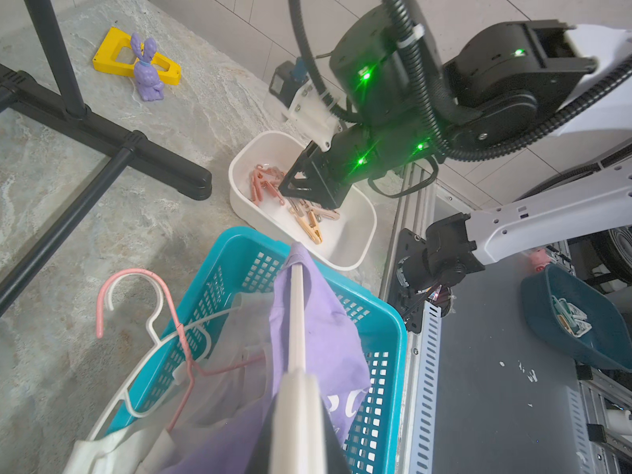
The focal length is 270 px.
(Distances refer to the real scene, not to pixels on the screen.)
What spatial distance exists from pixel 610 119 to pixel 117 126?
536mm

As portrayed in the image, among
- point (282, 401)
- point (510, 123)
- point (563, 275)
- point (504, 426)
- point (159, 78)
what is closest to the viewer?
point (282, 401)

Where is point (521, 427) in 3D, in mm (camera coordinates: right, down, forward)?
(368, 321, 492)

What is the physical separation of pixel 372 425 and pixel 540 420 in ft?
1.443

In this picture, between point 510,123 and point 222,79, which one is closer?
point 510,123

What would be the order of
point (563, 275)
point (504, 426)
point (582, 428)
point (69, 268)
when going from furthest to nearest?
point (563, 275) > point (582, 428) > point (504, 426) > point (69, 268)

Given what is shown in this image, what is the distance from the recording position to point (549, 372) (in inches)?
23.18

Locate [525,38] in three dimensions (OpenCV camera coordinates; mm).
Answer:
(152, -135, 213)

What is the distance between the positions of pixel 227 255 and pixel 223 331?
0.080 meters

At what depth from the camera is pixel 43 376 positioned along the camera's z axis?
24.9 centimetres

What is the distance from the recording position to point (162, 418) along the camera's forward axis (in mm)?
200

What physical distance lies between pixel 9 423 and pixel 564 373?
0.924m

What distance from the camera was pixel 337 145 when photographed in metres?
0.295

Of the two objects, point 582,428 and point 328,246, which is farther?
point 582,428

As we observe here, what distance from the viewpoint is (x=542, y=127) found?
0.228m

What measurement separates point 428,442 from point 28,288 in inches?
21.92

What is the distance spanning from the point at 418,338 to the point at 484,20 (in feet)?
1.742

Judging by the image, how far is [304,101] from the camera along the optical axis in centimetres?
31.0

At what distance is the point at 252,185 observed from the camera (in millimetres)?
453

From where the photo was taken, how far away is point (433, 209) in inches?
26.08

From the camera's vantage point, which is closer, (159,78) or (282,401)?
(282,401)

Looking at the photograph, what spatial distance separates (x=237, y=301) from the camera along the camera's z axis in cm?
30.1

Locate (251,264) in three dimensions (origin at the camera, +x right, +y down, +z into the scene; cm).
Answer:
(-8.5, 3.4, 33.8)
